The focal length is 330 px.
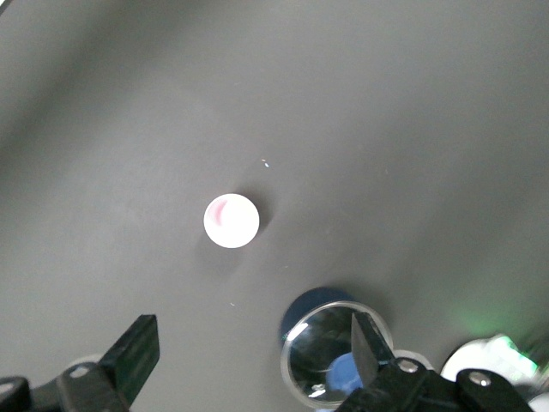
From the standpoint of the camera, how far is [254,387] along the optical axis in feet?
1.889

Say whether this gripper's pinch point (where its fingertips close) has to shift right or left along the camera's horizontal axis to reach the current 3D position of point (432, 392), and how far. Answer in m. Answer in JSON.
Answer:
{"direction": "right", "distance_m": 0.057}

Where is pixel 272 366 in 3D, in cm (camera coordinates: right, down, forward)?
(-0.9, 27.5, 57.8)

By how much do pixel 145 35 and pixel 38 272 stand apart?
39.8cm

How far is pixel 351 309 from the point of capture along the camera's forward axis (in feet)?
1.668

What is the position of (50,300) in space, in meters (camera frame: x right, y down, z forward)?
(-0.354, 0.142, 0.512)

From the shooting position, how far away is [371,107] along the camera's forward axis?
56.7 cm

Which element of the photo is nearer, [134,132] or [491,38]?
[134,132]

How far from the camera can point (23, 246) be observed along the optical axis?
500 millimetres

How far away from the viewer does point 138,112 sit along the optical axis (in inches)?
20.08

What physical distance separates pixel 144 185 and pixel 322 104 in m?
0.318

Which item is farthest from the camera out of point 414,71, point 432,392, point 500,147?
point 500,147

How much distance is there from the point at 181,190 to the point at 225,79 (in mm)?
189

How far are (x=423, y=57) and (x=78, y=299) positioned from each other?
69.9cm

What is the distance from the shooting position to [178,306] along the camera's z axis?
1.785 ft

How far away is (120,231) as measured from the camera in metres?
0.520

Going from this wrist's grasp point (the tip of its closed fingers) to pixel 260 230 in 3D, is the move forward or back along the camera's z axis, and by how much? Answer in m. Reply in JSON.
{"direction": "forward", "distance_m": 0.391}

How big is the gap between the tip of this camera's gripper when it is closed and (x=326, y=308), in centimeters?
35.9

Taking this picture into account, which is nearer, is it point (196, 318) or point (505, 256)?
point (196, 318)

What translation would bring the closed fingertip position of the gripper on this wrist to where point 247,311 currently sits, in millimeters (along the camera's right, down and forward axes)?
(-40, 110, 399)

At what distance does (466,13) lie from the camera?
22.79 inches

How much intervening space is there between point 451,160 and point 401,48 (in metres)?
0.217

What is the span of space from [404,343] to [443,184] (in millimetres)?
302

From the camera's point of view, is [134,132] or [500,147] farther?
[500,147]

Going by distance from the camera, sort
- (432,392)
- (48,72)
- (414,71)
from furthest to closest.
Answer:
(414,71)
(48,72)
(432,392)

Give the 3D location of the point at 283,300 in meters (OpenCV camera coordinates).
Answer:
(0.011, 0.157, 0.571)

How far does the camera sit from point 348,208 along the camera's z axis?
0.576 m
